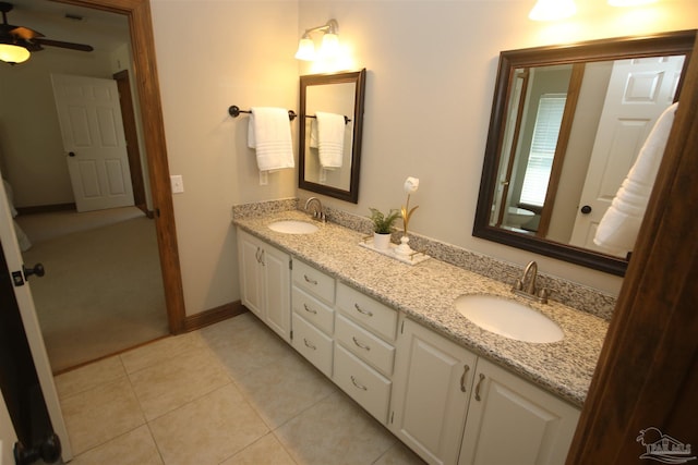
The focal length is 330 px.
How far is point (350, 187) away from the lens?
2.25 m

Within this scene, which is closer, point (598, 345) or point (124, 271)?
point (598, 345)

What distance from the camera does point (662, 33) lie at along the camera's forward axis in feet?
3.51

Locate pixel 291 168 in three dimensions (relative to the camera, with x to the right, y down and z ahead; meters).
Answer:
(-0.44, -0.50, 2.60)

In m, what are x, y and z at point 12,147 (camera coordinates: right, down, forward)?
(-4.74, -1.20, 4.71)

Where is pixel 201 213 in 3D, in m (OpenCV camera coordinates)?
(-1.01, -0.13, 2.28)

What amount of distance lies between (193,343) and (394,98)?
2066 millimetres

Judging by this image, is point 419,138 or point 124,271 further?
point 124,271

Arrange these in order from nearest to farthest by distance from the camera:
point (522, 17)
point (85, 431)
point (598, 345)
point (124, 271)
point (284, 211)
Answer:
point (598, 345) → point (522, 17) → point (85, 431) → point (284, 211) → point (124, 271)

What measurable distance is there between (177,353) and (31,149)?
477 cm

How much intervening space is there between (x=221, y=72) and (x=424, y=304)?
1.89 metres

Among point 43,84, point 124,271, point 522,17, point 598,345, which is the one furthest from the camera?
point 43,84

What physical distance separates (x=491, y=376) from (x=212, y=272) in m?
2.00

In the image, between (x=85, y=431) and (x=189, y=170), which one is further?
(x=189, y=170)

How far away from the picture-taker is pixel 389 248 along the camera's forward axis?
193 cm

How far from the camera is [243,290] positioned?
2.55m

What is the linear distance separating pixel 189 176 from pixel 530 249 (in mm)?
2014

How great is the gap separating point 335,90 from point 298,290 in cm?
132

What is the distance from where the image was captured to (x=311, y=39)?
2250mm

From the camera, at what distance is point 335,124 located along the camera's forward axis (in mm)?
2256

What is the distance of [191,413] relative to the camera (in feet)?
5.77

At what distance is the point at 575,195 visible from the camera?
53.5 inches

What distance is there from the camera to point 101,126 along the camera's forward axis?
16.5 ft
